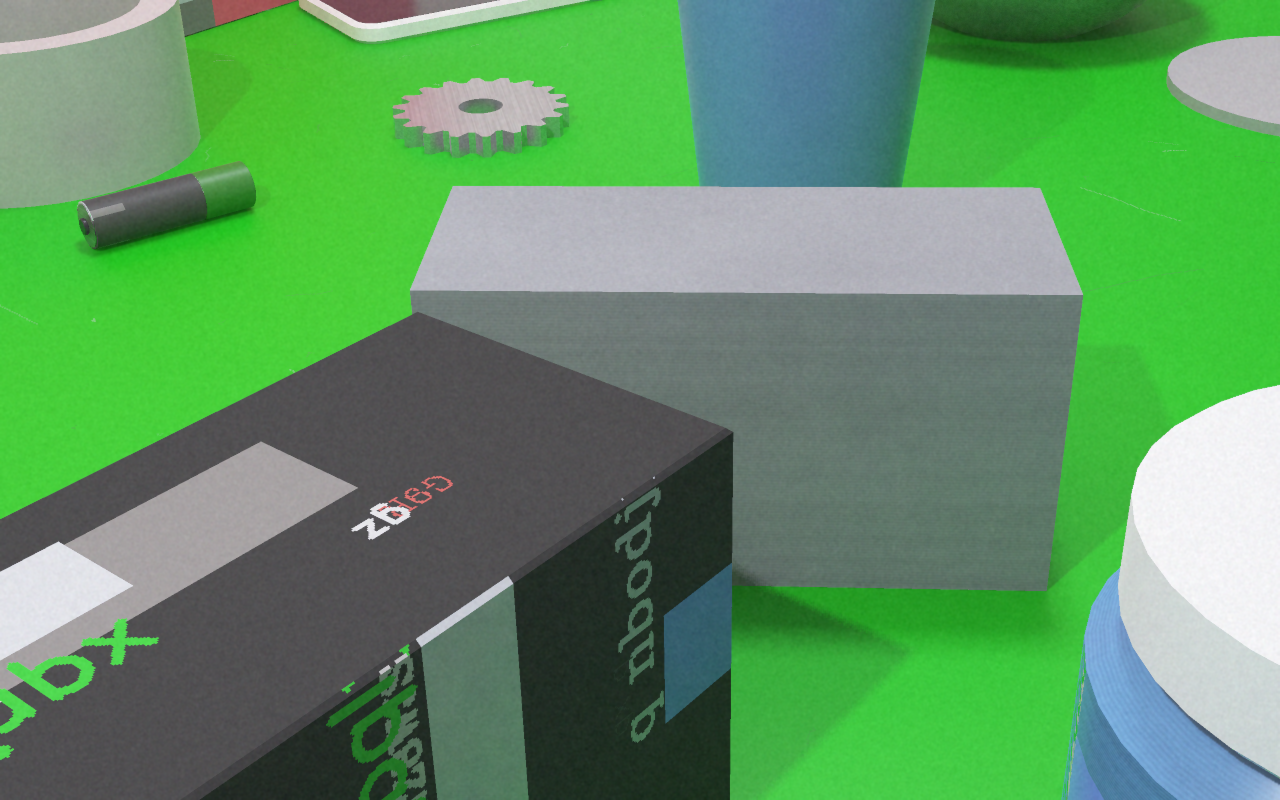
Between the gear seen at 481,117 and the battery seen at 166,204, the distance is 0.115 metres.
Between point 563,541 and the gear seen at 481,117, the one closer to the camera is point 563,541.
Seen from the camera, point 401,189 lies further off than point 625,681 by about 0.279 metres.
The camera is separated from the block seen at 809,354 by 0.301 metres.
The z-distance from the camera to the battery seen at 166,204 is 0.480 metres.
